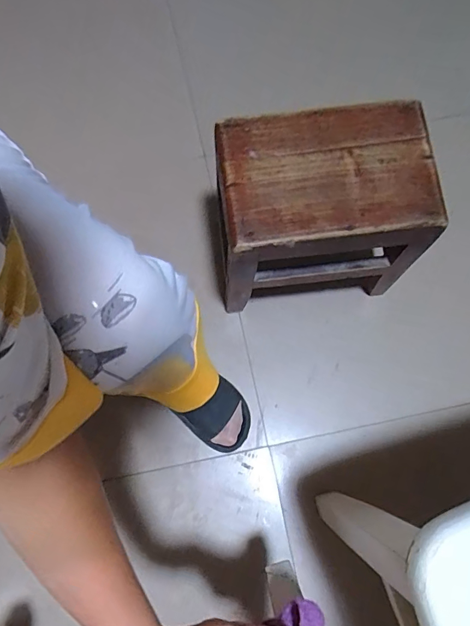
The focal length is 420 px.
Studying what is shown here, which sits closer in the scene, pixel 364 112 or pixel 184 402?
pixel 184 402

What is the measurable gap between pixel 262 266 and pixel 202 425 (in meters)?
0.28

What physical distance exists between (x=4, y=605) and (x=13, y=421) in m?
0.63

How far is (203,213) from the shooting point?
2.950 feet

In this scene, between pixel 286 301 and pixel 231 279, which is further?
pixel 286 301

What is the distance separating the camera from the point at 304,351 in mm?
781

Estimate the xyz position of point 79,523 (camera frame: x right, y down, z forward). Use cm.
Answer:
(-12.4, 17.0, 32.3)

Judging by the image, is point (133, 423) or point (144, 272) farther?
point (133, 423)

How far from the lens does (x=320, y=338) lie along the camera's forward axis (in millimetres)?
780

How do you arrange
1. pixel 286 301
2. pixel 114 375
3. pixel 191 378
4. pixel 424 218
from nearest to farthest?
pixel 114 375, pixel 191 378, pixel 424 218, pixel 286 301

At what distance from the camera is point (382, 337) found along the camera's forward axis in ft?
2.53

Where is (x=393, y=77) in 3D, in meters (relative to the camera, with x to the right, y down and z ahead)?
(0.190, -0.274, 0.536)

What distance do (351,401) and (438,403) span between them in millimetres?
160

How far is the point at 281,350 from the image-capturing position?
2.585 feet

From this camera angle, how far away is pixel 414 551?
30.6cm

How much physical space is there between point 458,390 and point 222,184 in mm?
554

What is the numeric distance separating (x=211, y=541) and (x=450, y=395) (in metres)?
0.50

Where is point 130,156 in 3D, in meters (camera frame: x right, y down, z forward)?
(-0.194, -0.286, 0.838)

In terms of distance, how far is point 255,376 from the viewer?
771mm

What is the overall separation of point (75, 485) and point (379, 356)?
594 mm

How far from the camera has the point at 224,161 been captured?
2.005 feet

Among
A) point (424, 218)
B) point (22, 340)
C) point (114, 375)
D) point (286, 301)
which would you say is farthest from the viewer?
point (286, 301)

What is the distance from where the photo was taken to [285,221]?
58.1 centimetres
